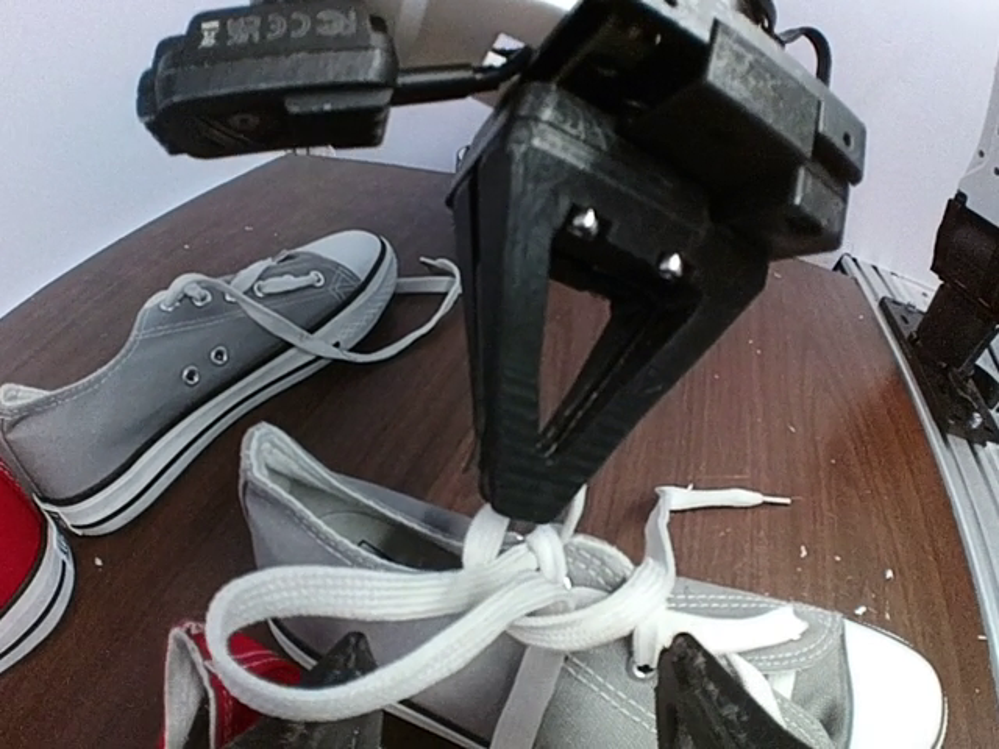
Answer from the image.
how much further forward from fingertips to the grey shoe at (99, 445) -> 77mm
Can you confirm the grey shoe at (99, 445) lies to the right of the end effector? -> No
